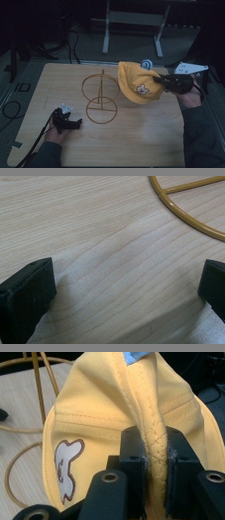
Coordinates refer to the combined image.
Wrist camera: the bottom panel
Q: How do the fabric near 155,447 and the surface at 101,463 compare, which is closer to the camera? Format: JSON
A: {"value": "fabric near 155,447"}
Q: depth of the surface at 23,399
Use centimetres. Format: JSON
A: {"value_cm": 55.5}
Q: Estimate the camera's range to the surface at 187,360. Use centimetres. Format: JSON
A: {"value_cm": 142.6}
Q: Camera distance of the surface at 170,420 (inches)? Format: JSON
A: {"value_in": 5.1}
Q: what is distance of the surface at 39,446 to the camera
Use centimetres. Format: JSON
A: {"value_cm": 45.2}
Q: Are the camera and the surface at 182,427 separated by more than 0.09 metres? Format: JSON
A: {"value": true}
